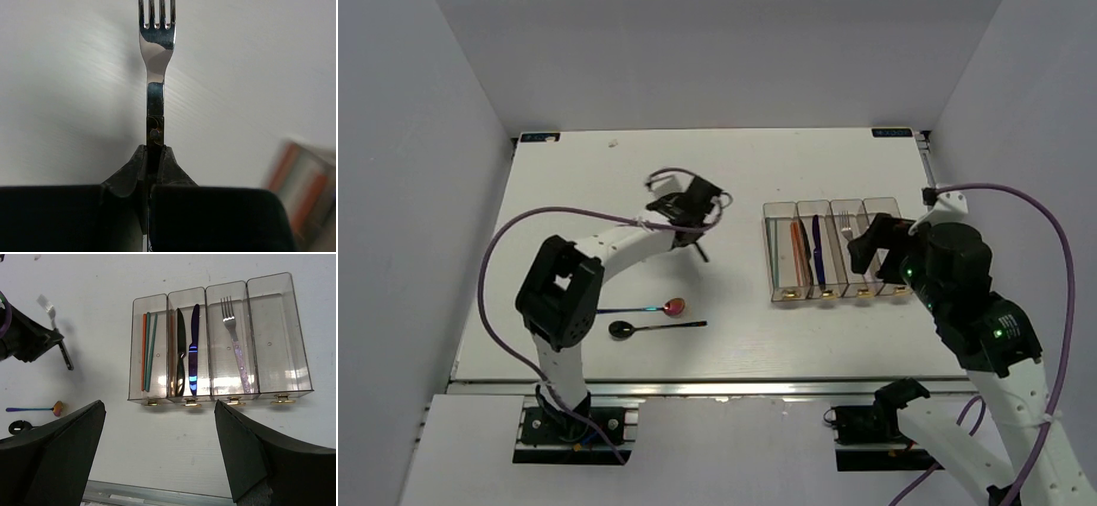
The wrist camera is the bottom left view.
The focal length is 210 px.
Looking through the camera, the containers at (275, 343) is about 16.2 in away.
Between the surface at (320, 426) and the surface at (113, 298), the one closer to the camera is the surface at (320, 426).
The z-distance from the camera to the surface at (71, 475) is 3.9 in.
